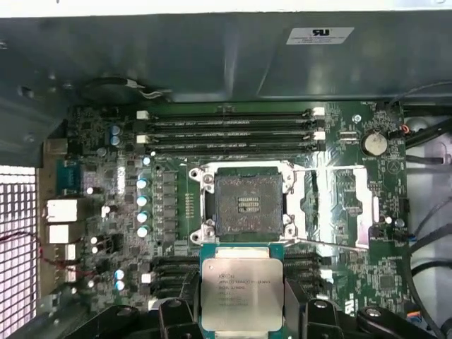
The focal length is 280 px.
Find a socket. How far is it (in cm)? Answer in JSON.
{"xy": [249, 205], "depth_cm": 25.8}
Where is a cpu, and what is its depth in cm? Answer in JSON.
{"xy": [241, 286], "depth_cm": 14.9}
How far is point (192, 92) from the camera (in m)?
0.242
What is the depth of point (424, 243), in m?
0.275
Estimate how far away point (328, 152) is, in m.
0.263
